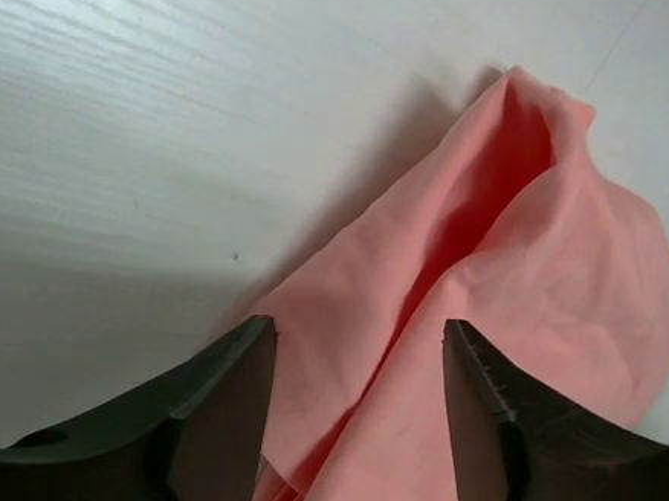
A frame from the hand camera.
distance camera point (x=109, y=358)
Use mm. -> about 171 mm
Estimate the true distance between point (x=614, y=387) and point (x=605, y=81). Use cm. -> about 14.1 cm
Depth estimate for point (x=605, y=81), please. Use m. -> about 0.271 m
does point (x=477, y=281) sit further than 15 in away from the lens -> no
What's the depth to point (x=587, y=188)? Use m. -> about 0.180 m
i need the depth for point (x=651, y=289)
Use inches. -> about 8.9 in
